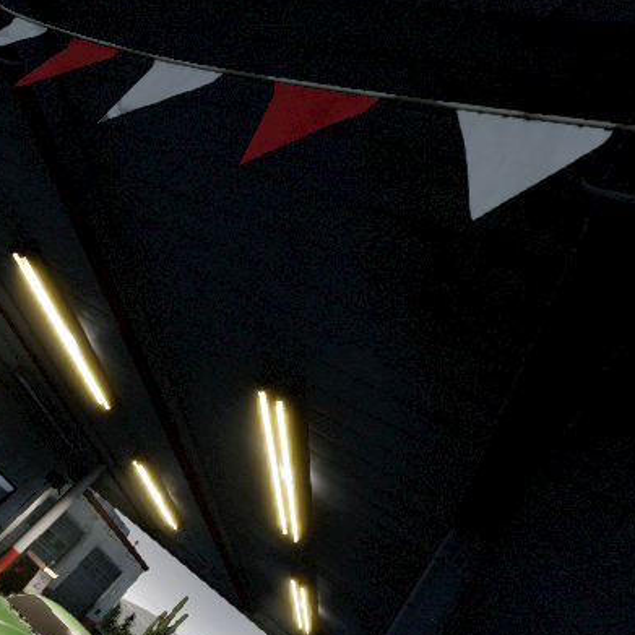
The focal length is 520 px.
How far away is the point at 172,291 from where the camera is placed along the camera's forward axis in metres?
4.43

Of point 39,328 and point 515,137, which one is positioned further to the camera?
point 39,328

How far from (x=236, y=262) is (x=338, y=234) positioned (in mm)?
962

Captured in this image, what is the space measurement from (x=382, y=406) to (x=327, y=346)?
0.58 metres

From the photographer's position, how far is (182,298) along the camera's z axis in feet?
14.4

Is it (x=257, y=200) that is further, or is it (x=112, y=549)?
(x=112, y=549)

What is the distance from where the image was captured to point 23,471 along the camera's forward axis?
13631mm

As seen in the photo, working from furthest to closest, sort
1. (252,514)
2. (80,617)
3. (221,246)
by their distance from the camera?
(80,617) > (252,514) > (221,246)

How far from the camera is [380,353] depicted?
11.0 ft

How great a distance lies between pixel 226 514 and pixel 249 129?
22.1ft

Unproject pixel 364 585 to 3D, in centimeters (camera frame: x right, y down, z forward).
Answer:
(59, 334, 621)

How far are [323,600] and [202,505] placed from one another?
8.01 feet

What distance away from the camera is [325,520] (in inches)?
222

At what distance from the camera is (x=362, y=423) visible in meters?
3.96

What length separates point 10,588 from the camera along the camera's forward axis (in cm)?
962

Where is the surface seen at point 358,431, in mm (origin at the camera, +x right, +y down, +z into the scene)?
(304, 897, 4068)

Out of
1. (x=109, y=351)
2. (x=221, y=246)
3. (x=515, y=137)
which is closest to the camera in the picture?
(x=515, y=137)

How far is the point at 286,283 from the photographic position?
3.47m

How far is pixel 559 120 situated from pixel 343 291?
2.01 m

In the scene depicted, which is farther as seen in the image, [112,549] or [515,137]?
[112,549]

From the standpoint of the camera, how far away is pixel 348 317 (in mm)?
3321

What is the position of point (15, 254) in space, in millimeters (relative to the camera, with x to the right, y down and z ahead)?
(-3445, -732, 5652)

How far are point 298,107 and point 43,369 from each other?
28.6ft
